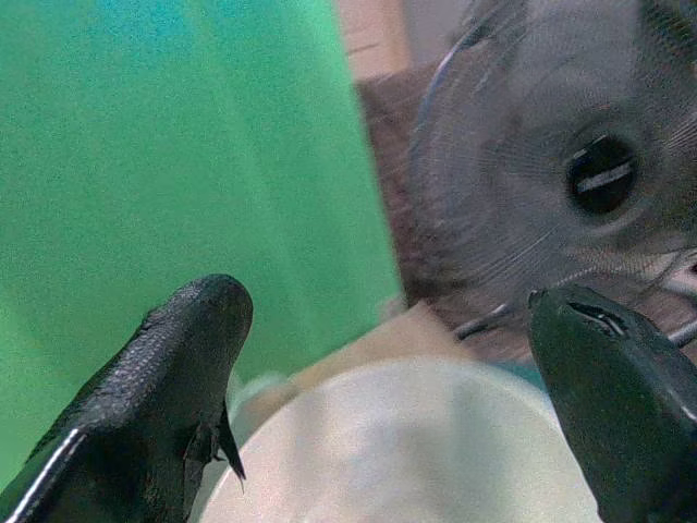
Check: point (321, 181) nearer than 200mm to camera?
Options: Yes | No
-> No
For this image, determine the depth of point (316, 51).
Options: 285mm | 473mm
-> 285mm
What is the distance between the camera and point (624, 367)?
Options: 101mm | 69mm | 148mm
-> 69mm
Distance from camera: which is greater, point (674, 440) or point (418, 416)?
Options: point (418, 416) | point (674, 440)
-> point (418, 416)
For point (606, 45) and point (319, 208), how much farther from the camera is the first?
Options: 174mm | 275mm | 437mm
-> 174mm
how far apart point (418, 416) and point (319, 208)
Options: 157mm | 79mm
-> 157mm
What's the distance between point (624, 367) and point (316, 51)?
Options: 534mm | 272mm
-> 272mm
